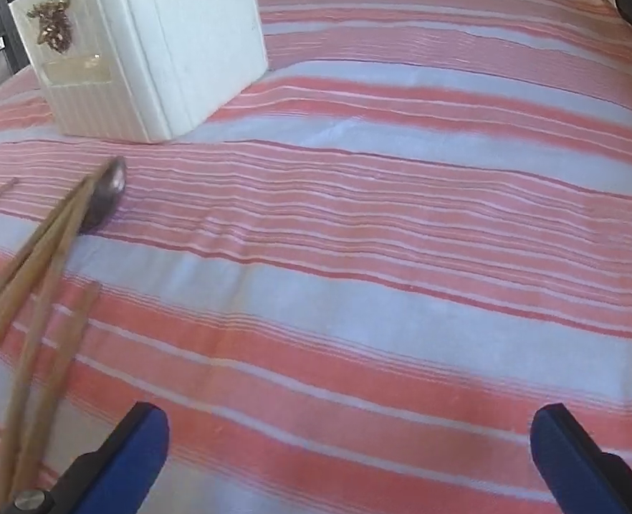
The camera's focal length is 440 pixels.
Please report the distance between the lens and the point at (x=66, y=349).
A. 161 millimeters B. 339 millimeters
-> A. 161 millimeters
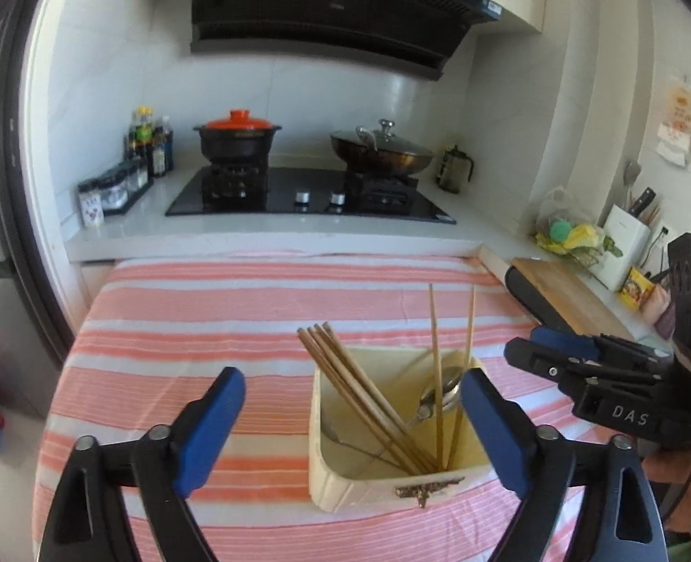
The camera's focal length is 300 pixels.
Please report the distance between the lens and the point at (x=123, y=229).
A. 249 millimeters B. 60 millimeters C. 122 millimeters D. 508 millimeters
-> D. 508 millimeters
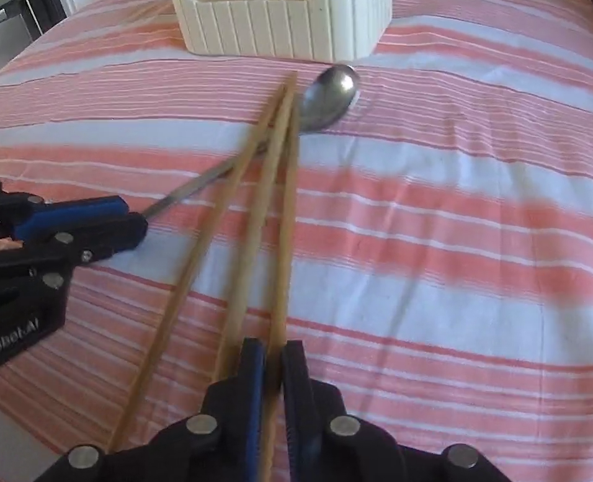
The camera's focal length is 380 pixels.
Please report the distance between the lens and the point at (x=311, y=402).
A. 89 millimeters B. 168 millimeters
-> A. 89 millimeters
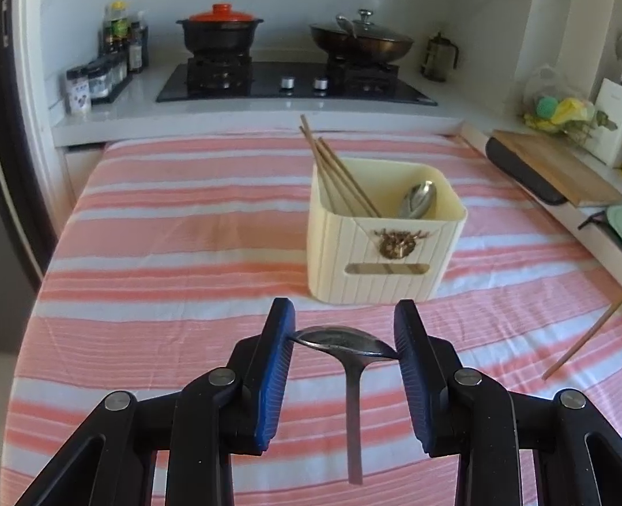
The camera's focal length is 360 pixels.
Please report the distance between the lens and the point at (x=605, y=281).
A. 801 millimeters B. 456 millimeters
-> B. 456 millimeters
